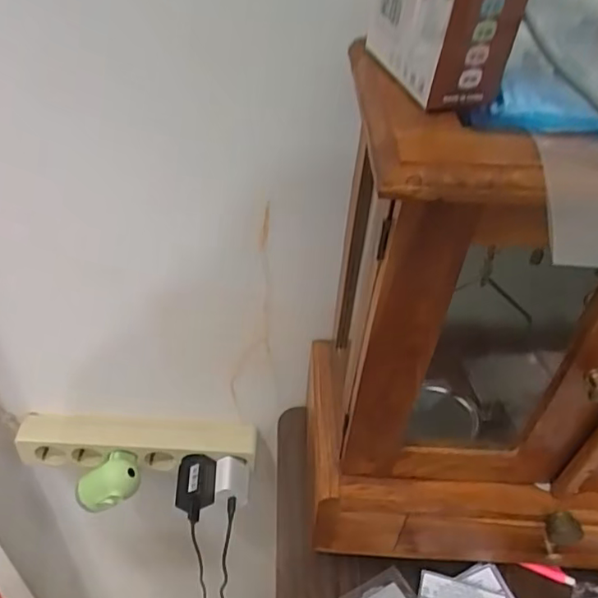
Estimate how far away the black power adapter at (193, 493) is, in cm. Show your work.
Edges: (198, 454), (193, 522)
Real size ~ 8.0 cm
Apparent size = sqrt((198 - 193)**2 + (522 - 454)**2) = 68 px
Focal length ~ 570 px
Distance = focal length * real size / apparent size = 570 * 8.0 / 68 = 67.1 cm
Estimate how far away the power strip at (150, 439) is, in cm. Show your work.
Edges: (14, 437), (256, 448)
Real size ~ 30.0 cm
Apparent size = sqrt((256 - 14)**2 + (448 - 437)**2) = 242 px
Distance = focal length * real size / apparent size = 570 * 30.0 / 242 = 70.7 cm
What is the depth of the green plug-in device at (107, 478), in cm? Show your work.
Edges: (79, 505), (136, 457)
Real size ~ 8.9 cm
Apparent size = sqrt((136 - 79)**2 + (505 - 457)**2) = 75 px
Distance = focal length * real size / apparent size = 570 * 8.9 / 75 = 67.6 cm
